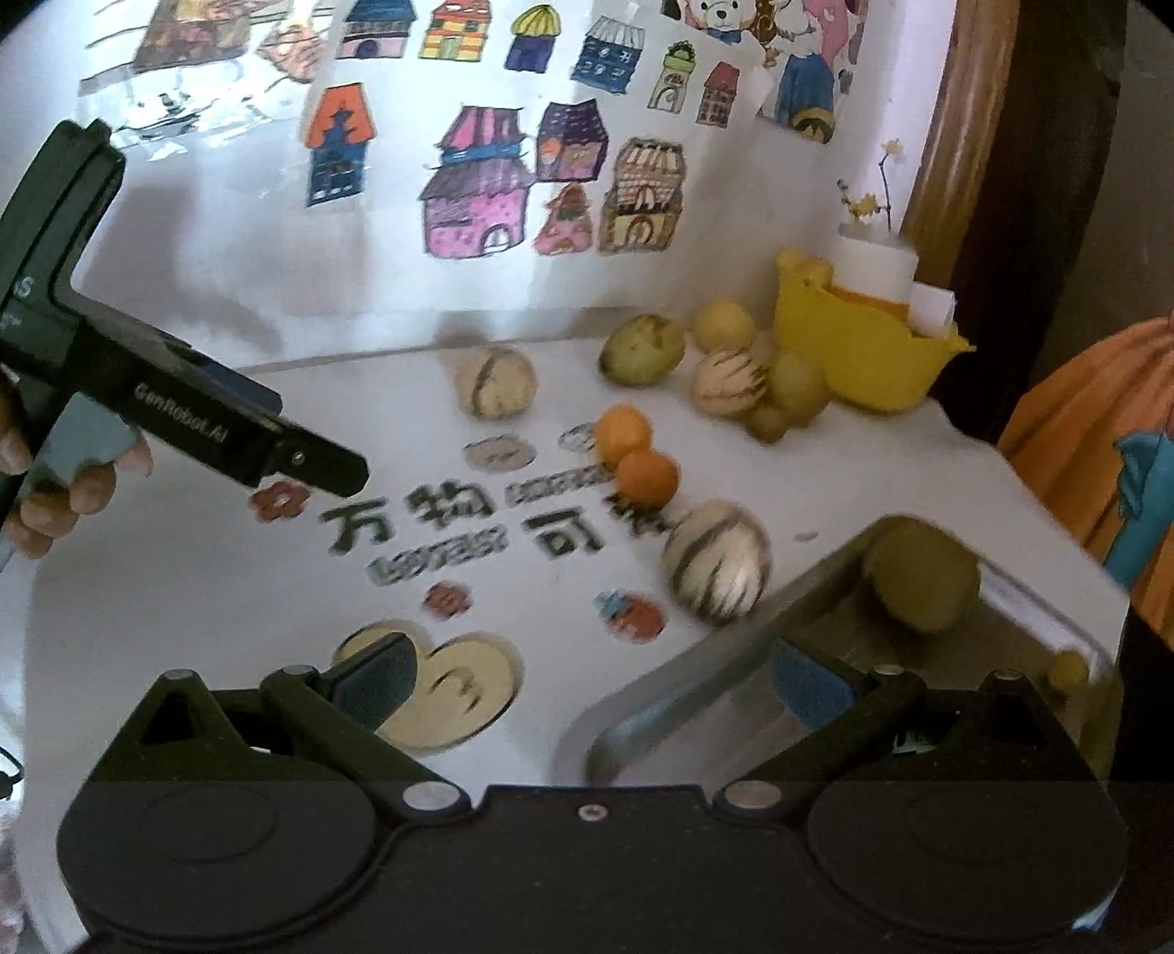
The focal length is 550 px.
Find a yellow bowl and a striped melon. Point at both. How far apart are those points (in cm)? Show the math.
Yellow bowl: at (878, 365), depth: about 41.2 cm
Striped melon: at (715, 558), depth: about 22.1 cm
Difference across the image: about 23.9 cm
Depth difference = 41.2 - 22.1 = 19.1 cm
Straight-line distance = sqrt(difference across the image^2 + depth difference^2) = sqrt(23.9^2 + 19.1^2) = 30.6 cm
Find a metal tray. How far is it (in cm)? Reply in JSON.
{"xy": [706, 717], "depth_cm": 19.9}
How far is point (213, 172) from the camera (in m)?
0.221
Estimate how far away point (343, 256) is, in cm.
30.0
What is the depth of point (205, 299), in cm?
26.8
